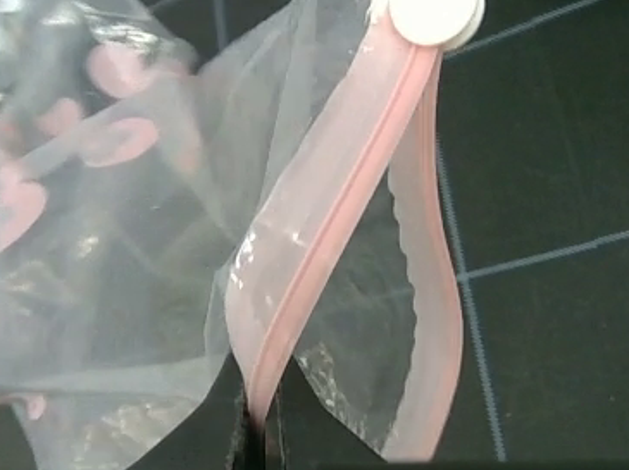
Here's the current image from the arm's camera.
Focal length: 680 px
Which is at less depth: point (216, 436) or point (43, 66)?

point (216, 436)

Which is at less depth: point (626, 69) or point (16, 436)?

point (626, 69)

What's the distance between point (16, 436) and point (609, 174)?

~33.4 cm

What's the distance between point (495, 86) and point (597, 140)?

~5.2 cm

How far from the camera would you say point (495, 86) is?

~31.5 cm

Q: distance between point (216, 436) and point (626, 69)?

~26.4 cm

